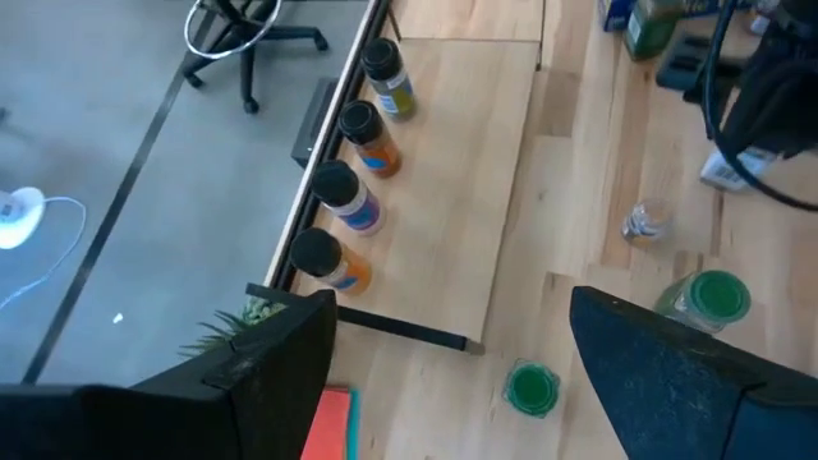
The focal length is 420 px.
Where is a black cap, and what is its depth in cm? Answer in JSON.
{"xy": [336, 184], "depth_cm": 40.8}
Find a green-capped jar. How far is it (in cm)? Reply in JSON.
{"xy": [706, 300], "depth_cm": 34.1}
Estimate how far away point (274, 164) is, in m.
1.620
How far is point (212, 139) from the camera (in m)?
1.744
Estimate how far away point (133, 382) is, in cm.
146.5
